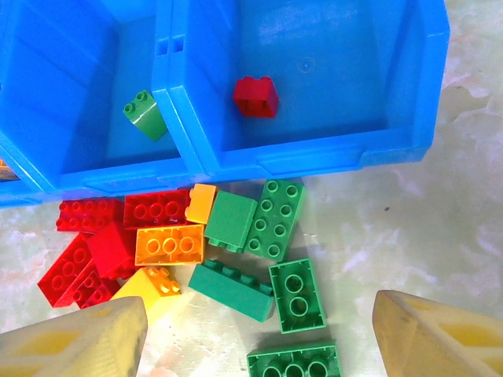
Would moving the gripper rightward in the image take it from the red lego at (255, 96) toward the green lego at (145, 114)?
=> no
Which direction, as seen by the camera, would carry the green lego at (145, 114) away from the red lego at (255, 96) rather than toward it: right or left?
=> left
